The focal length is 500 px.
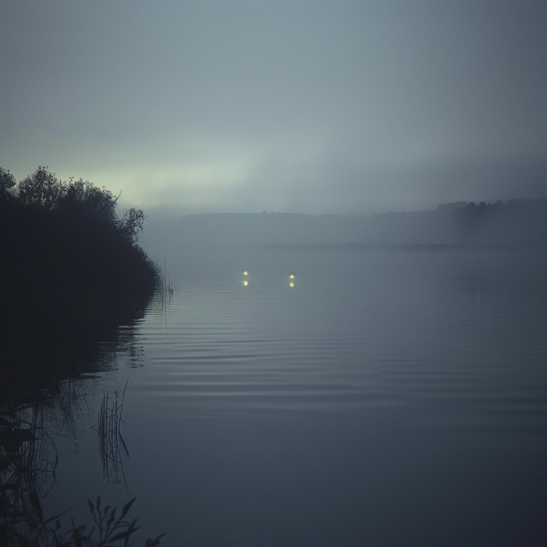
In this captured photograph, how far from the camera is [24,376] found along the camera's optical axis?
1077 centimetres

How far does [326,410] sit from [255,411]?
4.67ft

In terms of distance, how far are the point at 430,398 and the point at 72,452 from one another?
714 centimetres

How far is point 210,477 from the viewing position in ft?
23.5

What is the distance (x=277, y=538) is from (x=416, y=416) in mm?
4599

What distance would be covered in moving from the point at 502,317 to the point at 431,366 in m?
11.2

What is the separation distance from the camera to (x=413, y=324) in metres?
21.2

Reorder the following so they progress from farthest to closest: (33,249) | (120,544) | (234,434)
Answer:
(33,249), (234,434), (120,544)

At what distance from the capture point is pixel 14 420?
29.7 feet

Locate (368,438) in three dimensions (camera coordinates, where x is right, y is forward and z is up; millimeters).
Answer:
(1623, 8453, -2813)

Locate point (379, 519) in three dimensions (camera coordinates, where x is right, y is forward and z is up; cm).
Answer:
(129, 608, -301)

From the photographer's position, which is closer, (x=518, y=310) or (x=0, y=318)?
(x=0, y=318)

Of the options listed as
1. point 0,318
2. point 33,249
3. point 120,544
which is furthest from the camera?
point 33,249

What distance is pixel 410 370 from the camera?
13.4 metres

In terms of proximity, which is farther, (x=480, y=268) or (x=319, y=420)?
(x=480, y=268)

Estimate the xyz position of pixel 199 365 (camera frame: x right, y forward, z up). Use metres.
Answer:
(-2.10, 14.12, -2.62)

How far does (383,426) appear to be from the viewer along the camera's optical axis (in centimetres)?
903

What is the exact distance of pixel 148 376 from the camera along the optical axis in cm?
1290

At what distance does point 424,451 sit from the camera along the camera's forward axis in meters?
7.88

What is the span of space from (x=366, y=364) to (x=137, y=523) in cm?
911

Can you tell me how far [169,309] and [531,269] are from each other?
5330 cm

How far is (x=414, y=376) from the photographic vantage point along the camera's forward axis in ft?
41.6

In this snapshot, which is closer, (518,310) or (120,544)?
(120,544)
